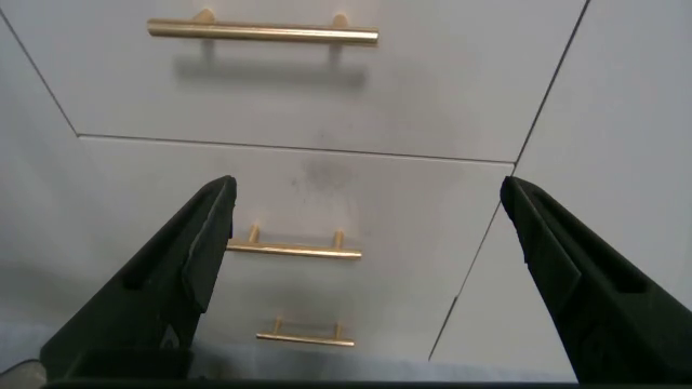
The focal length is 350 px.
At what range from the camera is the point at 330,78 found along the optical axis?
0.242 meters

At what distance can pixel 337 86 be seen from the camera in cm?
24.6

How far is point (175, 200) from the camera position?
33.4cm

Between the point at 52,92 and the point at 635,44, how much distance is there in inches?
15.62

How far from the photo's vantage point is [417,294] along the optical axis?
1.386 feet

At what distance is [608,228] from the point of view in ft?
1.073

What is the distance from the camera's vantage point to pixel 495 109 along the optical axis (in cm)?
25.1

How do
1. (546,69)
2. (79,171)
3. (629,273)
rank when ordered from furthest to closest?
1. (79,171)
2. (546,69)
3. (629,273)

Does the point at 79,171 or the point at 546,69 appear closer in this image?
the point at 546,69

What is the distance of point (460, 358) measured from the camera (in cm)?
54.6

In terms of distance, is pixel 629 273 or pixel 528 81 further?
pixel 528 81

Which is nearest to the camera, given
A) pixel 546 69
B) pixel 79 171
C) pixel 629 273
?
pixel 629 273

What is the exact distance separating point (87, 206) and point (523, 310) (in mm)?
505

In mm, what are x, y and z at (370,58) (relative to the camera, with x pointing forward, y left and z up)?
(231, -16, 87)

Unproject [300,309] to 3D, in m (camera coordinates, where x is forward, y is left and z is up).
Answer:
(0.466, 0.059, -0.154)

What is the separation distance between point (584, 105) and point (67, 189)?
0.442m

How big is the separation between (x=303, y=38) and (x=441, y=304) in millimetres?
354

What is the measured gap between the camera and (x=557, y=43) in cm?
21.7

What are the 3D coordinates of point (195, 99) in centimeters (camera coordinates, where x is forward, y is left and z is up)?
(25.9, 11.0, 6.8)

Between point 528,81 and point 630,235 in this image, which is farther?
point 630,235

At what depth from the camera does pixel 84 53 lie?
0.783 ft

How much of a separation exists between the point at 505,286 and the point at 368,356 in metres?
0.266

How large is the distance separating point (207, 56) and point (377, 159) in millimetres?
144
